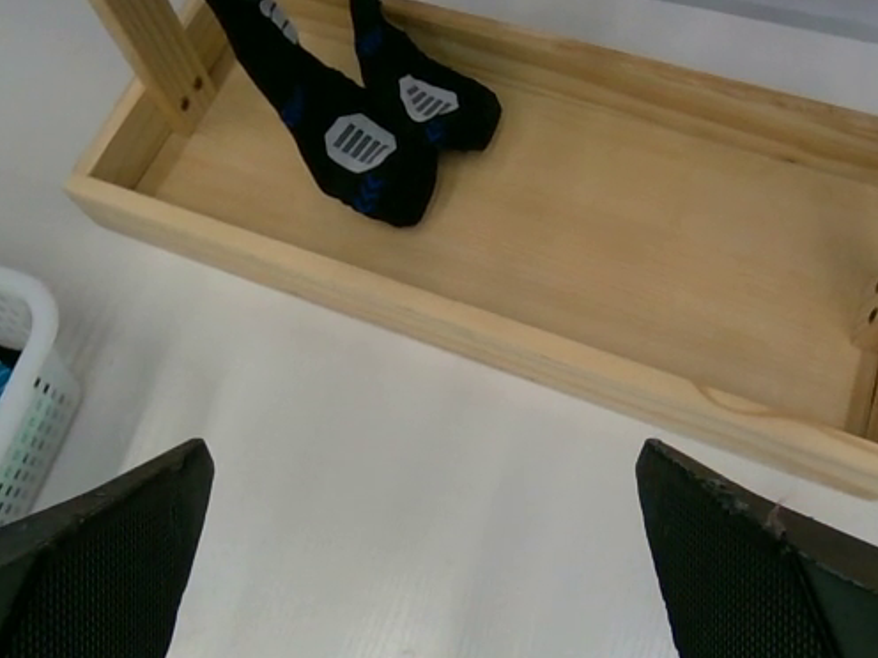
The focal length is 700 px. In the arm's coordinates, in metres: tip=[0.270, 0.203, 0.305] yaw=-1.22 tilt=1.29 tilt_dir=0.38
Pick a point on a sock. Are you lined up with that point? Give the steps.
Sock: at (365, 163)
Going straight down, the gripper lands at: (469, 588)
Offset right in the picture ≈ -0.065 m
Offset up in the picture ≈ 0.271 m
Picture right, in the arm's axes = (cos(yaw), sin(yaw)) = (cos(-1.22), sin(-1.22)) = (0.344, -0.939)
Picture up, in the arm's axes = (-sin(yaw), cos(yaw)) = (0.939, 0.344)
Move = offset right · picture right + offset up · picture up = -0.065 · (0.344, -0.939) + 0.271 · (0.939, 0.344) = (0.232, 0.154) m
Goal = tip + move = (0.270, 0.203) + (0.232, 0.154) = (0.502, 0.357) m
Distance to move = √(0.232² + 0.154²) = 0.278 m
Lined up (within 0.02 m)? 0.278 ≥ 0.02, so no
